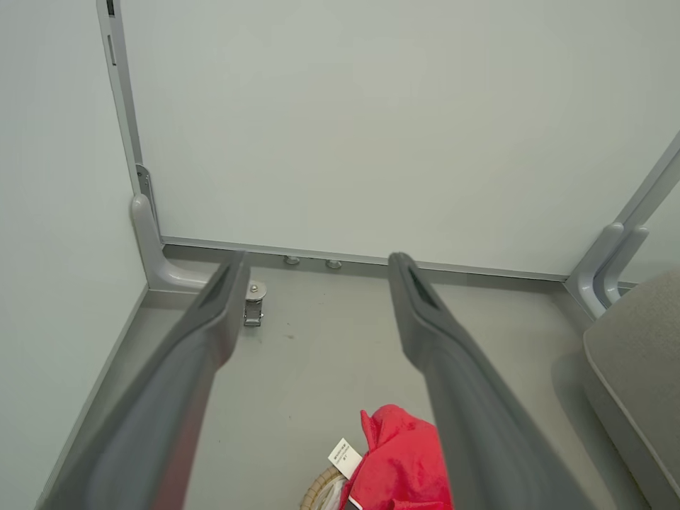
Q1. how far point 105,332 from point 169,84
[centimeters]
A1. ~38.1 cm

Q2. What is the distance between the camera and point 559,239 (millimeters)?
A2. The camera is 782 mm from point 559,239.

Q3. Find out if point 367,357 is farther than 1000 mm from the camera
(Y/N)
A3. N

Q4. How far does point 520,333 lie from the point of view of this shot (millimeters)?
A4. Maybe 792 mm.

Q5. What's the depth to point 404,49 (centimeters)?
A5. Roughly 50.9 cm from the viewpoint.

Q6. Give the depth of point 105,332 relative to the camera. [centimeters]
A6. Looks like 45.3 cm.

